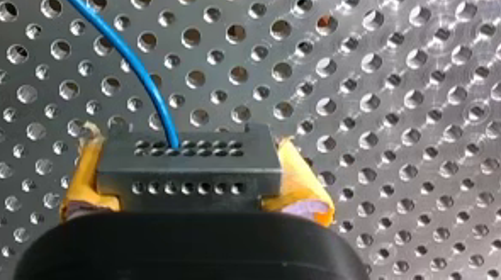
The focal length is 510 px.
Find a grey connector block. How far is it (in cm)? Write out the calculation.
Position in the image: (211, 175)
Edge pixels: (97, 171), (278, 166)
Apparent size = √((278 - 97)² + (171 - 166)²) = 181 px
Actual size ≈ 4.0 cm
Depth = focal length · actual size / apparent size = 510 · 4.0 / 181 = 11.3 cm
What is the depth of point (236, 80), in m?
0.239
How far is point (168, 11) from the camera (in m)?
0.225
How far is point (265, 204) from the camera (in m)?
0.112
